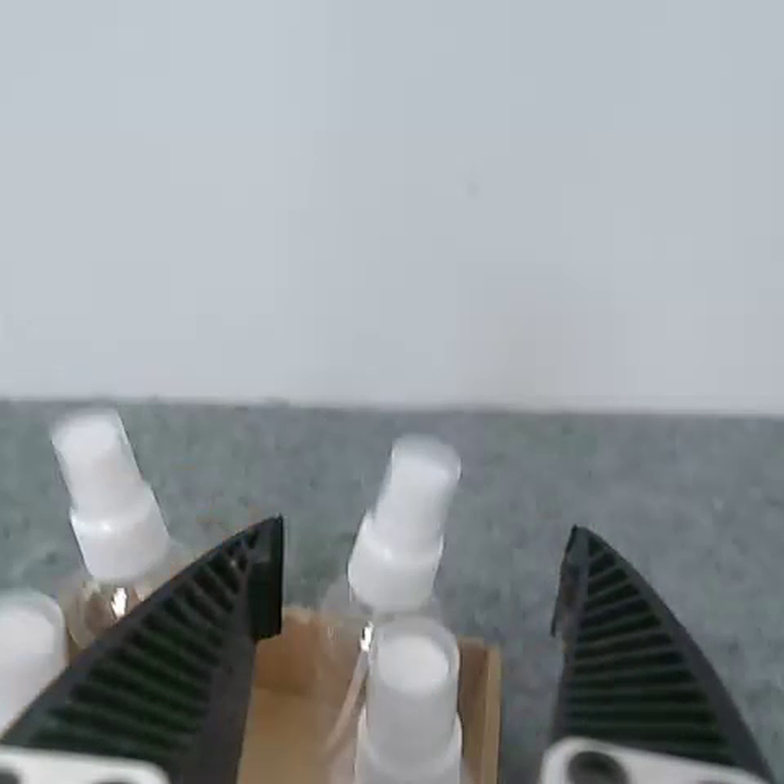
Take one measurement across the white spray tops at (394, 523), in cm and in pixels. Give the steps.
True size ≈ 2.1 cm
Endpoints: (365, 516), (443, 535)
Apparent size = √((443 - 365)² + (535 - 516)²) = 80 px
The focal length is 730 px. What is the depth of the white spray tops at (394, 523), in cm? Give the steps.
Distance = focal length × true size / apparent size = 730 × 2.1 / 80 = 19.2 cm
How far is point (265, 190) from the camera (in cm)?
35.7
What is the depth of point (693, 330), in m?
0.41
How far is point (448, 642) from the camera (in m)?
0.15
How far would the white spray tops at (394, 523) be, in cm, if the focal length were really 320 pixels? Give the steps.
Distance = focal length × true size / apparent size = 320 × 2.1 / 80 = 8.4 cm
